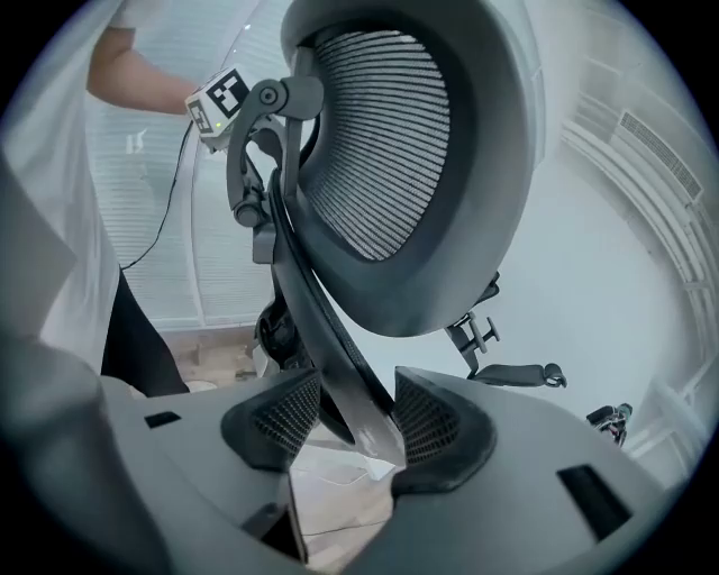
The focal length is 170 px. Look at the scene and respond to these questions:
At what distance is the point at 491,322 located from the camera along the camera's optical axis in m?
1.320

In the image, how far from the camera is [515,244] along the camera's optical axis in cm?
138.6

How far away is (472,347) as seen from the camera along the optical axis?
1075 mm

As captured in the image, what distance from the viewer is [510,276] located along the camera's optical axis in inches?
56.72

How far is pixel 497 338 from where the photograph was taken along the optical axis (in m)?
1.272

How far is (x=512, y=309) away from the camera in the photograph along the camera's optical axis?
4.670 ft

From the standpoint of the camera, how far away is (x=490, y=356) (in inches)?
60.94

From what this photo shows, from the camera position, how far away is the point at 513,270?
4.638ft

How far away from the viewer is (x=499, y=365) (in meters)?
1.109

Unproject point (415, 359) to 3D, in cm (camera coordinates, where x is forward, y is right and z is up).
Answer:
(49.6, 17.3, -23.9)
